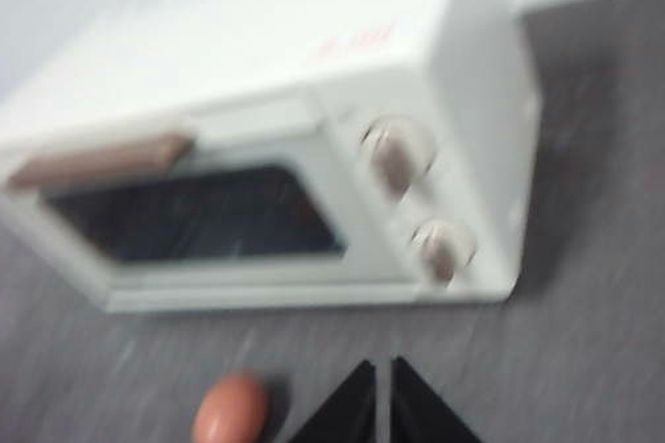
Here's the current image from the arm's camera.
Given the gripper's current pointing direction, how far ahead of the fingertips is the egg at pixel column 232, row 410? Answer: roughly 8.2 in
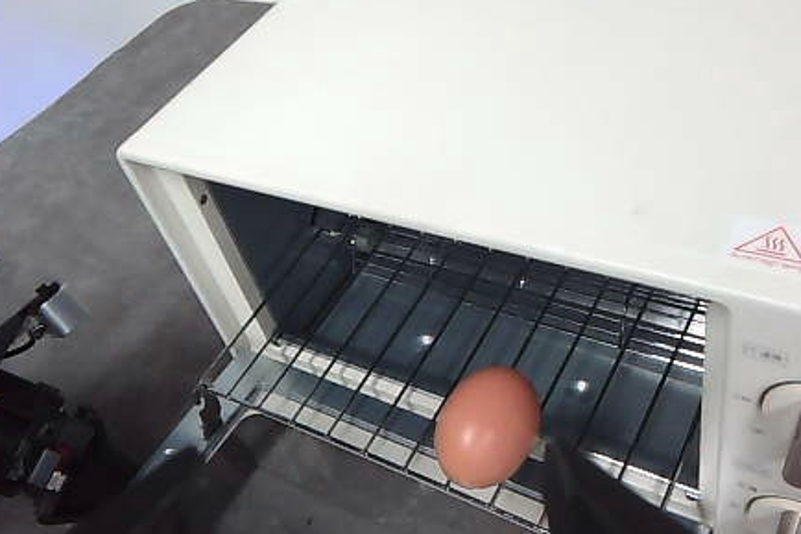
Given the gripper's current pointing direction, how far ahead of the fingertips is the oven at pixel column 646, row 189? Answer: roughly 7.6 in
